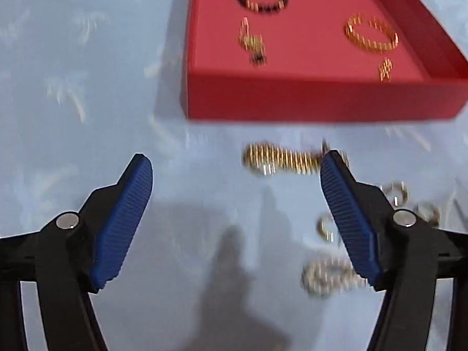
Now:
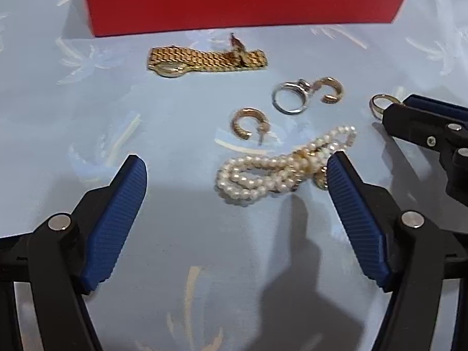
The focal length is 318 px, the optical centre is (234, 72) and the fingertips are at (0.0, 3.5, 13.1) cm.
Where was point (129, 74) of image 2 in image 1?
[225, 167]
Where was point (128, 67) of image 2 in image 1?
[223, 159]
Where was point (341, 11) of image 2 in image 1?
[412, 111]
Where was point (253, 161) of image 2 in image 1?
[335, 263]
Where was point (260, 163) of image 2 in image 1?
[338, 263]
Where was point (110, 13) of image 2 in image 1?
[206, 102]
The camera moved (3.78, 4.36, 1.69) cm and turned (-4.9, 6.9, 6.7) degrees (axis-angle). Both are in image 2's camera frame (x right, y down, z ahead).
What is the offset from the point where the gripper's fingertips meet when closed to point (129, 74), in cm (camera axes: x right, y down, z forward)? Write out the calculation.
Match in image 1: (225, 167)
Lens distortion: small
With the camera's turn undone = (225, 167) rotated by (4.9, -6.9, -6.7) degrees = (197, 141)
Parallax in x = 197 - 129 = 68 px
Pixels from centre = 197 - 234 = -37 px
Depth = (focal length * move right - pixels from centre * move ahead) / parallax = (318 * 3.78 - (-37) * 1.69) / 68 = (1202.04 - (-62.53)) / 68 = 1264.57 / 68 = 18.6 cm
Right of the camera ~ -6.3 cm
Down from the camera ~ 0.1 cm
From the fingertips = (right, down, depth) - fingertips = (-6.3, 0.1, 18.6) - (0.0, 3.5, 13.1) = (-6.3, -3.4, 5.5) cm
Between the fingers? no
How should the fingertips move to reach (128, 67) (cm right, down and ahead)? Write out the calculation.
Match in image 1: (223, 159)
Lens distortion: small
With the camera's turn undone = (223, 159) rotated by (4.9, -6.9, -6.7) degrees = (194, 134)
Parallax in y = 134 - 67 = 67 px
Pixels from centre = 134 - 72 = 62 px
Depth = (focal length * move down - pixels from centre * move ahead) / parallax = (318 * 4.36 - 62 * 1.69) / 67 = (1386.48 - 104.78) / 67 = 1281.7 / 67 = 19.1 cm
Right of the camera ~ -6.6 cm
Down from the camera ~ -0.3 cm
From the fingertips = (right, down, depth) - fingertips = (-6.6, -0.3, 19.1) - (0.0, 3.5, 13.1) = (-6.6, -3.8, 6.0) cm
Between the fingers? no
